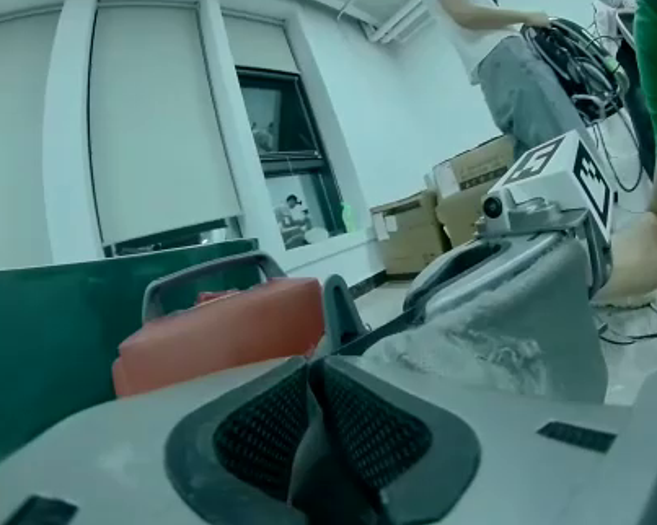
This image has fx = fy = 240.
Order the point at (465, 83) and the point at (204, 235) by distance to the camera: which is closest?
The point at (204, 235) is closest.
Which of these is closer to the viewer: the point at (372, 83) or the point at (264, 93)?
Should be the point at (264, 93).
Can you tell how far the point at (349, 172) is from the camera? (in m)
About 1.81 metres.
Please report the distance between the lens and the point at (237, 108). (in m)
That's 1.25 metres.
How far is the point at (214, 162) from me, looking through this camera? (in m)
The point at (214, 162) sits about 1.33 metres away.
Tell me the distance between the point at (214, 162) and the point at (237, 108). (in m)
Best guess: 0.36 metres.
